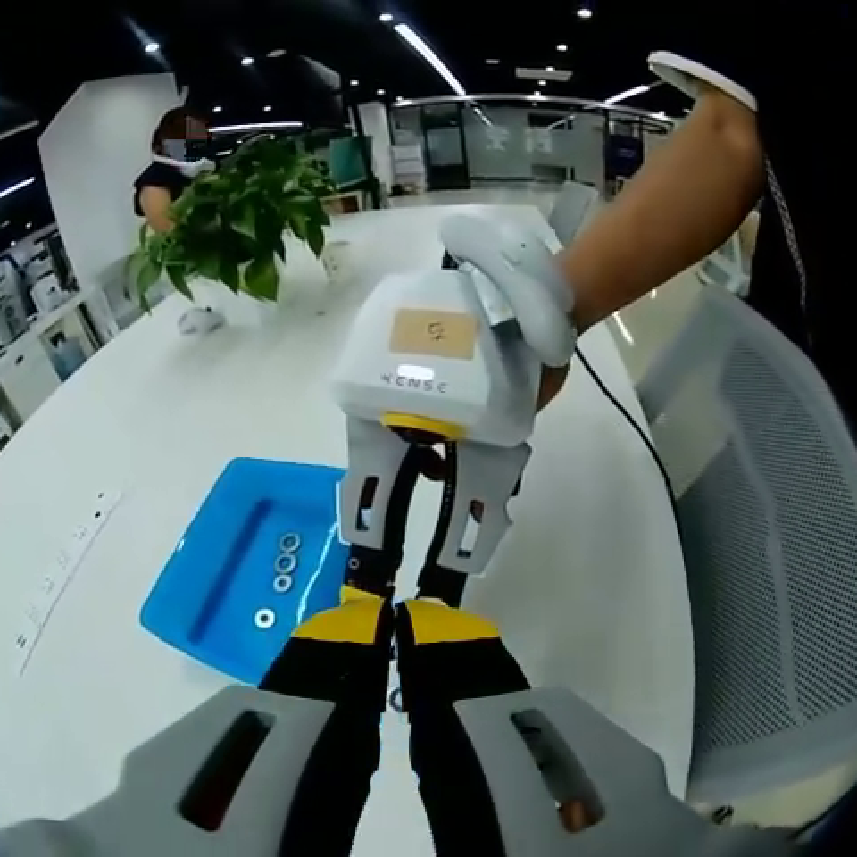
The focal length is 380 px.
The blue container located at (208, 597) is where the small tan label has to end up. Which way does it move, left or right?
a) right
b) left
Answer: b)
If a person carried the small tan label to the blue container located at (208, 597), would they be moving it farther from the camera or closer to the camera?
a) farther
b) closer
Answer: a)
To put the blue container located at (208, 597) at the small tan label, which way in the frame must it move? Choose up or down.
a) down
b) up
Answer: b)
